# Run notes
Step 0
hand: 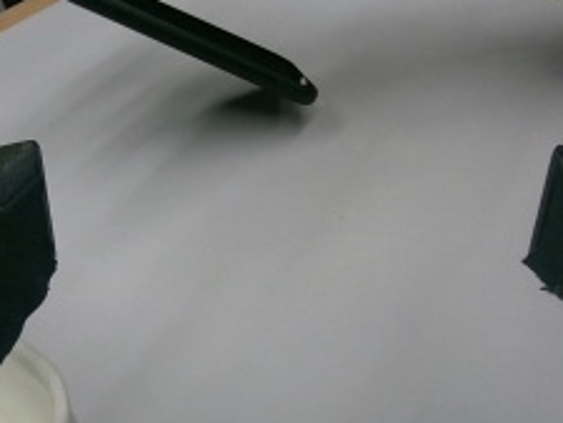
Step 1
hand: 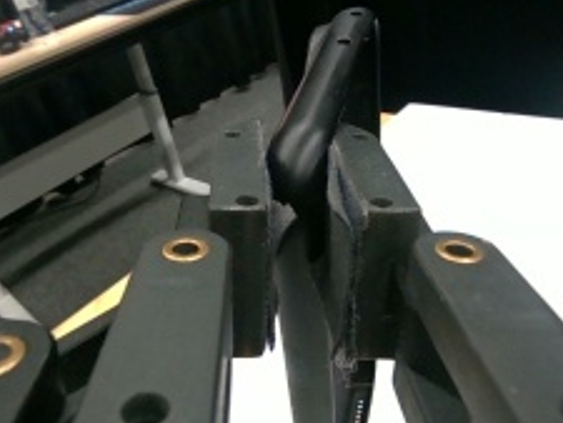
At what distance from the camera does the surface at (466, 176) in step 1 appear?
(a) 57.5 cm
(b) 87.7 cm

(a) 57.5 cm

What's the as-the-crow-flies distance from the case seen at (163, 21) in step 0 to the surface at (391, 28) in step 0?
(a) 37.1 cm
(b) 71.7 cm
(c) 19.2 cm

(c) 19.2 cm

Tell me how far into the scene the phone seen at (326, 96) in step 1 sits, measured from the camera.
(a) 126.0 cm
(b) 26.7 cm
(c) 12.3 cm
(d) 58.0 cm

(c) 12.3 cm

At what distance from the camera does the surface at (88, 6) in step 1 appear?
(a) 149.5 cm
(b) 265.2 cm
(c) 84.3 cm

(a) 149.5 cm

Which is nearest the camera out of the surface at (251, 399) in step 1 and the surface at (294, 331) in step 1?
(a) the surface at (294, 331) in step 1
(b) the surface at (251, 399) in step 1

(a) the surface at (294, 331) in step 1

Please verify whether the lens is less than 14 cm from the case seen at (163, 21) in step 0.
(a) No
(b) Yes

(a) No

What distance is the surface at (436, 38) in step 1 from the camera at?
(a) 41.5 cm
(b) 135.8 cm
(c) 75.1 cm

(b) 135.8 cm

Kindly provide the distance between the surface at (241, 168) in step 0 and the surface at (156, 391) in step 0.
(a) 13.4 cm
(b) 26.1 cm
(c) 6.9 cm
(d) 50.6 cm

(a) 13.4 cm

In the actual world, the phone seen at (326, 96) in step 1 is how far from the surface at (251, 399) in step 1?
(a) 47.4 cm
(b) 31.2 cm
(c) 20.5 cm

(b) 31.2 cm

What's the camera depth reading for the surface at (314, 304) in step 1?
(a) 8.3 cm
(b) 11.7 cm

(b) 11.7 cm

